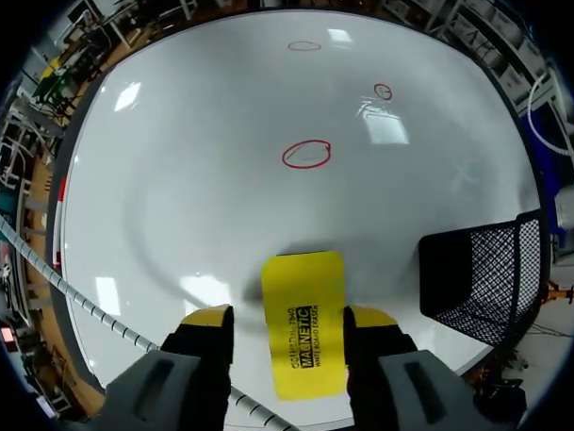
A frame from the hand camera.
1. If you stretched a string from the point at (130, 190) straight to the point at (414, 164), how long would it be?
0.272 metres
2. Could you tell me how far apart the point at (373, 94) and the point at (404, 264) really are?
0.168 metres
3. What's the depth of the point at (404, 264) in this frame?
0.137 metres
